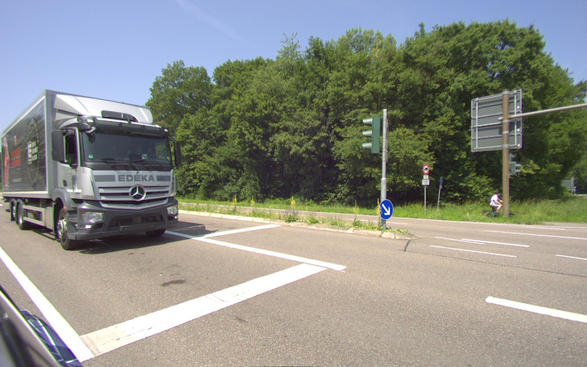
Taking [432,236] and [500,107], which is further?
[500,107]

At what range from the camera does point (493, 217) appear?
54.3 feet

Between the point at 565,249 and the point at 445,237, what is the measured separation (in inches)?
104

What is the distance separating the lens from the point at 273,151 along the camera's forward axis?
3131 cm

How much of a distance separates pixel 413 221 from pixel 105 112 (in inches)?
542

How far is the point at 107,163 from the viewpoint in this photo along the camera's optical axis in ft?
23.7

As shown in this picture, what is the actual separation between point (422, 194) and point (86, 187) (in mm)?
25317

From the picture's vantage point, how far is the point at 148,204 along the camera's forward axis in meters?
7.75

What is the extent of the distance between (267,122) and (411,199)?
16.1m

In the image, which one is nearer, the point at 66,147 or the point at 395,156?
the point at 66,147

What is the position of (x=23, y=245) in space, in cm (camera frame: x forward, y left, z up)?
(779, 678, -156)

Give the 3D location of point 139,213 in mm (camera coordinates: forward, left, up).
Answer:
(7684, 3753, -766)

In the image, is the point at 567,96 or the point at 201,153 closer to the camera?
the point at 567,96

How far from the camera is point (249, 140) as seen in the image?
31.3 m

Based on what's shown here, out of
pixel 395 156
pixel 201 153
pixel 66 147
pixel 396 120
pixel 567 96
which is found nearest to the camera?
pixel 66 147

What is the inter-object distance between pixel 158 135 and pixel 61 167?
2.31 m

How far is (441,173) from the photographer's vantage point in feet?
86.2

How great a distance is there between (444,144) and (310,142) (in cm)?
1106

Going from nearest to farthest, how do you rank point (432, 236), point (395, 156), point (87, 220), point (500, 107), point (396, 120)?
1. point (87, 220)
2. point (432, 236)
3. point (500, 107)
4. point (395, 156)
5. point (396, 120)

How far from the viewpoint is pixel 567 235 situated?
10.4m

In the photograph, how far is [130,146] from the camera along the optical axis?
8.80 metres

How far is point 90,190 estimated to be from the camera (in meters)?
6.89

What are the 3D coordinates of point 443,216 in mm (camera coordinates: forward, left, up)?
(16491, -8330, -1786)
